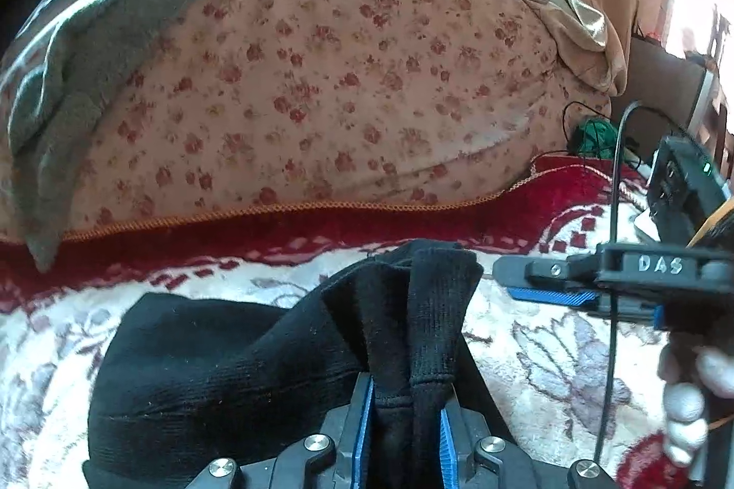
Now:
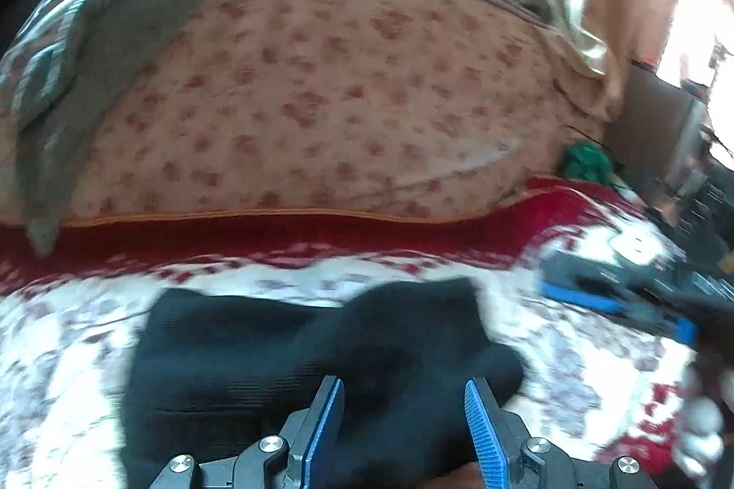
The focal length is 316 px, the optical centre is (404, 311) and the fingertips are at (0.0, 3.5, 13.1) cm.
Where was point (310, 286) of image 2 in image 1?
[304, 282]
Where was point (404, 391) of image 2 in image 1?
[393, 393]
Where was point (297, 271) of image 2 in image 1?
[295, 268]
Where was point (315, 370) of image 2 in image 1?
[285, 372]
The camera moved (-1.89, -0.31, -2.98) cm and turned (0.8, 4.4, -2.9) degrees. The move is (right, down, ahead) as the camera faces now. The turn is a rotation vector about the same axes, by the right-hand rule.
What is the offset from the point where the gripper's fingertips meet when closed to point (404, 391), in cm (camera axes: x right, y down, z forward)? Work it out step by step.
In image 1: (393, 393)
Lens distortion: small
Without the rotation = (393, 393) rotated by (-0.8, -4.4, 2.9) degrees = (364, 397)
Disparity in x = 364 − 404 = -40 px
Pixels from centre = 364 − 404 = -40 px
Depth = (focal length × move right − pixels from centre × move ahead) ÷ disparity = (316 × (-1.89) − (-40) × (-2.98)) ÷ (-40) = (-597.24 − 119.2) ÷ (-40) = -716.44 ÷ (-40) = 17.9 cm
Right of the camera ≈ 0.0 cm
Down from the camera ≈ 4.7 cm
From the fingertips = (right, down, depth) − fingertips = (0.0, 4.7, 17.9) − (0.0, 3.5, 13.1) = (0.0, 1.2, 4.8) cm
Between the fingers? no
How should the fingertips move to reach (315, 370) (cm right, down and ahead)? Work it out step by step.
In image 1: (285, 372)
Lens distortion: small
Without the rotation = (285, 372) rotated by (-0.8, -4.4, 2.9) degrees = (253, 372)
Disparity in x = 253 − 315 = -62 px
Pixels from centre = 253 − 404 = -151 px
Depth = (focal length × move right − pixels from centre × move ahead) ÷ disparity = (316 × (-1.89) − (-151) × (-2.98)) ÷ (-62) = (-597.24 − 449.98) ÷ (-62) = -1047.22 ÷ (-62) = 16.9 cm
Right of the camera ≈ -4.9 cm
Down from the camera ≈ 3.3 cm
From the fingertips = (right, down, depth) − fingertips = (-4.9, 3.3, 16.9) − (0.0, 3.5, 13.1) = (-4.9, -0.2, 3.8) cm
Between the fingers? no
